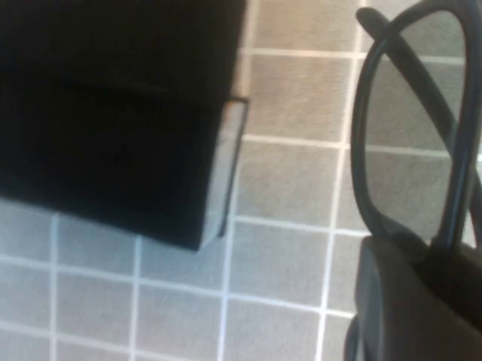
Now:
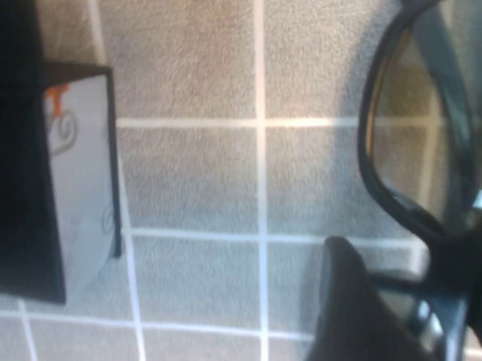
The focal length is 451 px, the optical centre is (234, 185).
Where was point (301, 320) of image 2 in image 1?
[353, 300]
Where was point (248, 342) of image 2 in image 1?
[309, 317]
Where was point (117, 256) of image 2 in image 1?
[221, 236]
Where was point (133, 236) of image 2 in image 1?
[235, 221]
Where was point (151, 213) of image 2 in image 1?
[252, 205]
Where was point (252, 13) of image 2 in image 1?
[348, 75]
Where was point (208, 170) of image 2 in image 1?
[300, 176]
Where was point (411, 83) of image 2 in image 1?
[448, 129]
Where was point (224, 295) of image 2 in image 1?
[296, 275]
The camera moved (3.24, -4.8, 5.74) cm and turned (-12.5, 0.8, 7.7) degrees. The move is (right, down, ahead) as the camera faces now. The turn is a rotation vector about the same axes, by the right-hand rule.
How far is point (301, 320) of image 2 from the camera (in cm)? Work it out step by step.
Match in image 1: (353, 300)
Lens distortion: small
With the camera's turn undone = (353, 300) rotated by (12.5, -0.8, -7.7) degrees = (351, 183)
Shift in y = 183 − 320 = -137 px
Pixels from centre = 183 − 185 = -2 px
Depth = (focal length × move down − pixels from centre × move ahead) ÷ shift = (451 × (-4.8) − (-2) × 5.74) ÷ (-137) = (-2164.8 − (-11.48)) ÷ (-137) = -2153.32 ÷ (-137) = 15.7 cm
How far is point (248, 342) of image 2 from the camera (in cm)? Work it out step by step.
Match in image 1: (309, 317)
Lens distortion: small
With the camera's turn undone = (309, 317) rotated by (12.5, -0.8, -7.7) degrees = (310, 205)
Shift in y = 205 − 342 = -137 px
Pixels from centre = 205 − 185 = 20 px
Depth = (focal length × move down − pixels from centre × move ahead) ÷ shift = (451 × (-4.8) − 20 × 5.74) ÷ (-137) = (-2164.8 − 114.8) ÷ (-137) = -2279.6 ÷ (-137) = 16.6 cm
